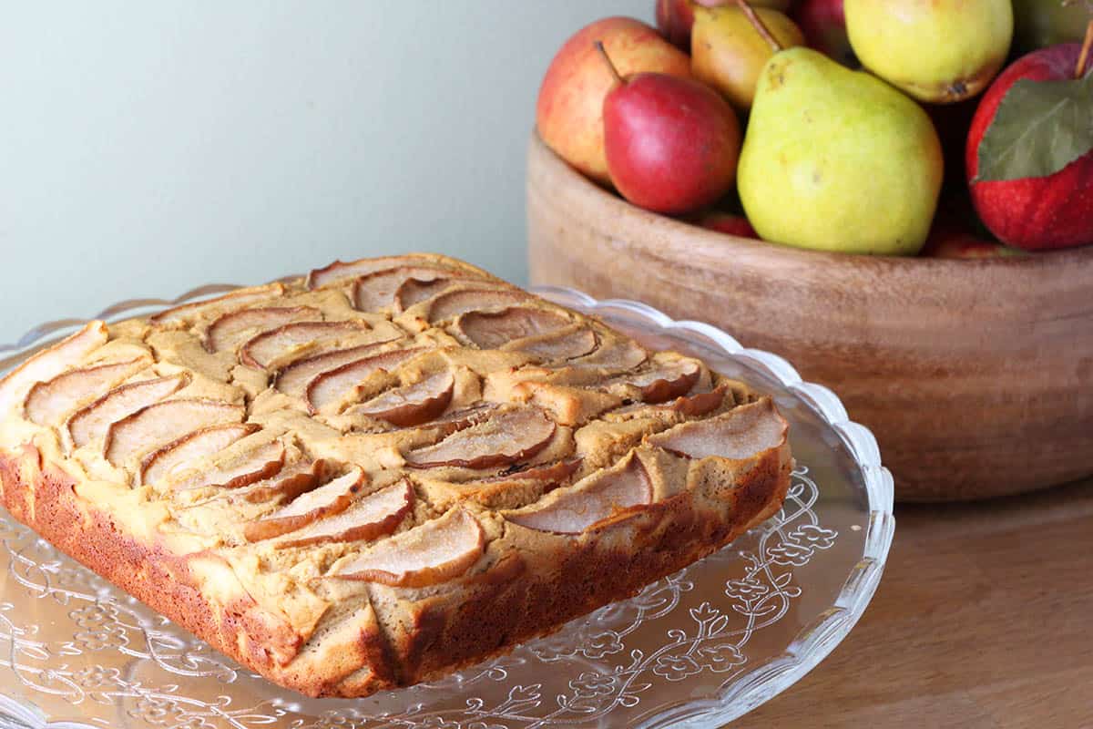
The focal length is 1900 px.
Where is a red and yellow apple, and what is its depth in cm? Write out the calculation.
Location: (592, 83)
Edge pixels: (553, 148), (643, 24)
Size in the image = sqrt((643 - 553)^2 + (148 - 24)^2) = 153 px
Actual size: about 6.5 cm
Distance from the camera = focal length * actual size / size in the image = 1900 * 6.5 / 153 = 80.7 cm
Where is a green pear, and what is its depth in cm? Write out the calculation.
Location: (837, 159)
Edge pixels: (756, 87), (924, 239)
Size in the image = sqrt((924 - 756)^2 + (239 - 87)^2) = 227 px
Actual size: about 8.7 cm
Distance from the camera = focal length * actual size / size in the image = 1900 * 8.7 / 227 = 72.8 cm
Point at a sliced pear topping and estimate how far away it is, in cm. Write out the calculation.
Location: (421, 553)
Edge pixels: (333, 576), (485, 535)
Size in the image = sqrt((485 - 333)^2 + (576 - 535)^2) = 157 px
Actual size: about 4.8 cm
Distance from the camera = focal length * actual size / size in the image = 1900 * 4.8 / 157 = 58.1 cm
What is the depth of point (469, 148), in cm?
94.2
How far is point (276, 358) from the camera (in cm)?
68.0
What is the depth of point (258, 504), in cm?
59.9
